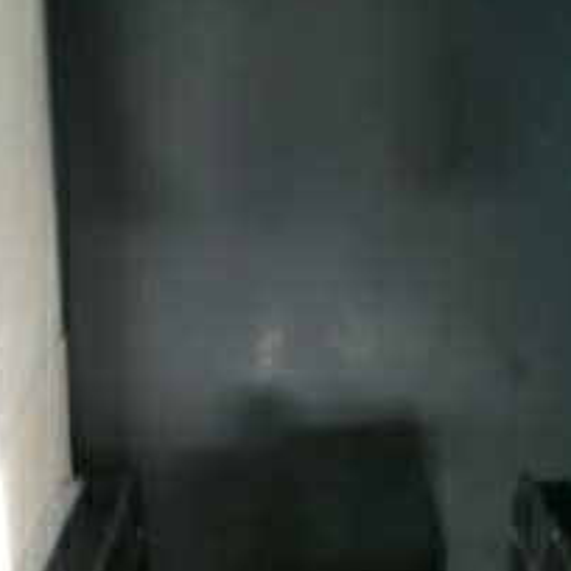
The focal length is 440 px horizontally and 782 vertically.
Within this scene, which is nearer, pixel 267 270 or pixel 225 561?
pixel 267 270

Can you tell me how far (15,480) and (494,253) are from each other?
0.373 feet

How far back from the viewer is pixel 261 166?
0.103 m

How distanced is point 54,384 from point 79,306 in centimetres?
1.2

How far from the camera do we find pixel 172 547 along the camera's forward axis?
13.1 cm

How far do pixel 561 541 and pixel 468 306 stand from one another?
0.158 ft

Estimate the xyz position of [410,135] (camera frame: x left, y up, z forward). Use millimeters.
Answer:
(-29, 20, 102)

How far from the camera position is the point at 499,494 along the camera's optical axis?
129 millimetres

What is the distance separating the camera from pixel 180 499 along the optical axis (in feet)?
0.416

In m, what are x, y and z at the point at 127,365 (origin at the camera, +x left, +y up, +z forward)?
(0.041, -0.012, 0.116)

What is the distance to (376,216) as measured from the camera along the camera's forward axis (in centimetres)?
10.7

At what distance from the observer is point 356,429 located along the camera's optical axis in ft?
0.402

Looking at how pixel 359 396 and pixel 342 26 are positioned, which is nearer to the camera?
pixel 342 26

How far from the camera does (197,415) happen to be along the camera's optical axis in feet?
0.394

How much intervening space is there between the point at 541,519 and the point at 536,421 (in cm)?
5.5

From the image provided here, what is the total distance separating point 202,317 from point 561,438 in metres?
0.102

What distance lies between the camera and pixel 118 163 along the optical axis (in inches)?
4.04

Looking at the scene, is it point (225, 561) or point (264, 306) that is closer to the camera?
point (264, 306)

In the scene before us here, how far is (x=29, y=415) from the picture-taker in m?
0.100

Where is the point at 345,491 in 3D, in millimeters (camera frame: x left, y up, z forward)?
(-17, -33, 128)

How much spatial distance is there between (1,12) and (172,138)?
3.4cm
